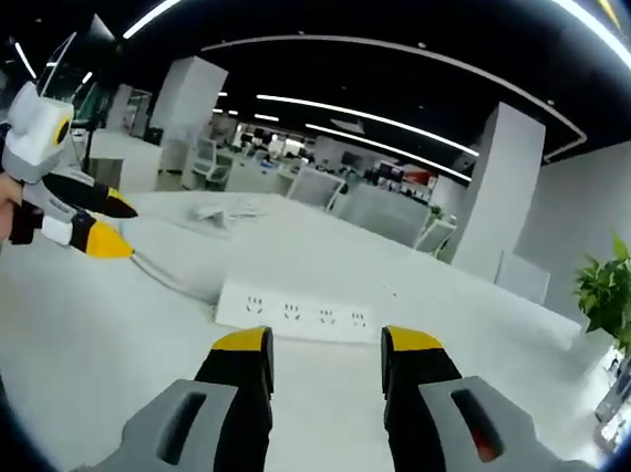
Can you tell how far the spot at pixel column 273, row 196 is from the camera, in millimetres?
About 1125 millimetres
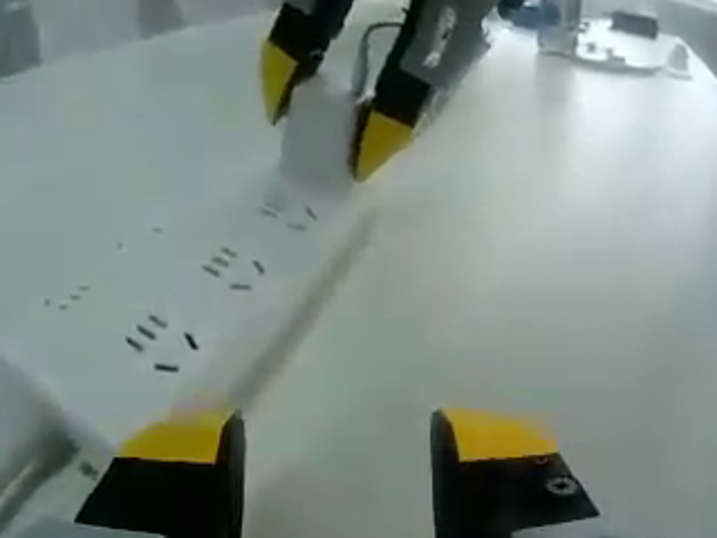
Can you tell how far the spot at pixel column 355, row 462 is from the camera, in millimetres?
About 144 millimetres
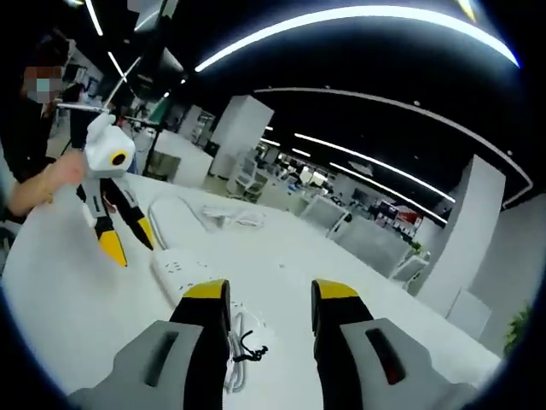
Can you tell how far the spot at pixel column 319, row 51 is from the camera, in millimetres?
About 1863 millimetres
